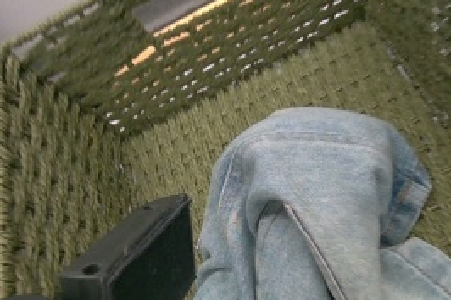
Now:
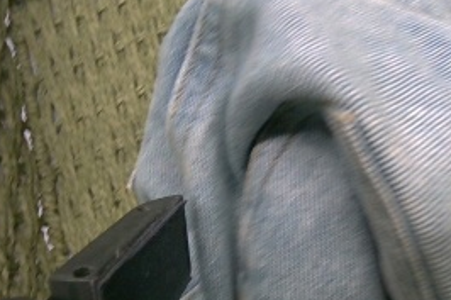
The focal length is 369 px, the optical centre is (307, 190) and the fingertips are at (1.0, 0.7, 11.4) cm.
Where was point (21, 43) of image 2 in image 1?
[127, 165]
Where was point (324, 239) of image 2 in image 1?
[292, 262]
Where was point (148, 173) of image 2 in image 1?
[208, 239]
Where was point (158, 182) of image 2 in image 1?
[214, 243]
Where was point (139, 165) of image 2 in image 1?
[203, 234]
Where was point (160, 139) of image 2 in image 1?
[214, 219]
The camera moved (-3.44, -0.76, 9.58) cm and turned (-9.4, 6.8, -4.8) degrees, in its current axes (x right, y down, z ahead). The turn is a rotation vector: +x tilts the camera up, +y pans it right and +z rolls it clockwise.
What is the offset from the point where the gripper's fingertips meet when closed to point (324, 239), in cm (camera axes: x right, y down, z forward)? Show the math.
In image 1: (292, 262)
Lens distortion: small
Without the rotation = (292, 262) rotated by (9.4, -6.8, 4.8) degrees = (245, 198)
Shift in x = 245 − 324 = -79 px
Pixels from centre = 245 − 307 = -62 px
Depth = (focal length × move right − pixels from centre × move ahead) / shift = (369 × (-3.44) − (-62) × 9.58) / (-79) = (-1269.36 − (-593.96)) / (-79) = -675.4 / (-79) = 8.5 cm
Right of the camera = (x − centre x) × depth / focal length = (324 − 307) × 8.5 / 369 = 0.4 cm
Down from the camera = (y − centre y) × depth / focal length = (239 − 190) × 8.5 / 369 = 1.1 cm
From the fingertips = (right, down, depth) − fingertips = (0.4, 1.1, 8.5) − (1.0, 0.7, 11.4) = (-0.6, 0.4, -2.9) cm
Would closing now pinch that exact spot? maybe
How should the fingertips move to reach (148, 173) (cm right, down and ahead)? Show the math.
In image 1: (208, 239)
Lens distortion: small
Without the rotation = (208, 239) rotated by (9.4, -6.8, 4.8) degrees = (159, 168)
Shift in x = 159 − 148 = 11 px
Pixels from centre = 159 − 307 = -148 px
Depth = (focal length × move right − pixels from centre × move ahead) / shift = (369 × (-3.44) − (-148) × 9.58) / 11 = (-1269.36 − (-1417.84)) / 11 = 148.48 / 11 = 13.5 cm
Right of the camera = (x − centre x) × depth / focal length = (148 − 307) × 13.5 / 369 = -5.8 cm
Down from the camera = (y − centre y) × depth / focal length = (173 − 190) × 13.5 / 369 = -0.6 cm
From the fingertips = (right, down, depth) − fingertips = (-5.8, -0.6, 13.5) − (1.0, 0.7, 11.4) = (-6.8, -1.3, 2.1) cm
Would closing now pinch that exact spot? no
